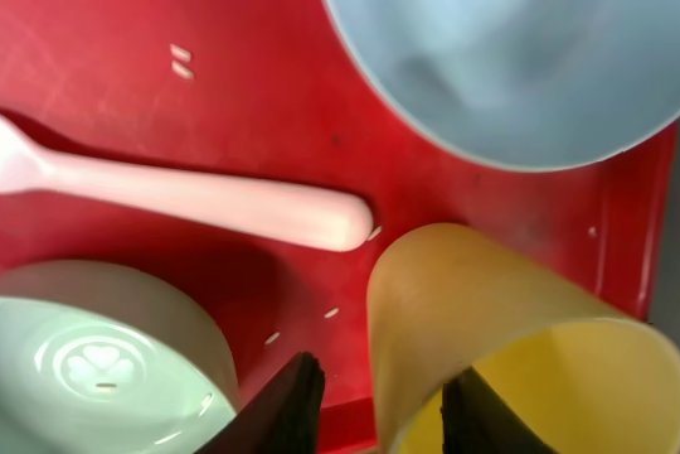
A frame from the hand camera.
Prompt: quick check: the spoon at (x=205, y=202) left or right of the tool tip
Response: Left!

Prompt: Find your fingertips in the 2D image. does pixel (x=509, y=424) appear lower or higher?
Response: Pixel (x=509, y=424) is lower in the 2D image.

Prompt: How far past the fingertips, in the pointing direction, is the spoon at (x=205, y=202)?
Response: Something like 5.5 cm.

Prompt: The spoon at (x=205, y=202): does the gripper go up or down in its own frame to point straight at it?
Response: It's up in the gripper's frame.

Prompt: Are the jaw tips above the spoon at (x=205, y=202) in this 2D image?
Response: No.

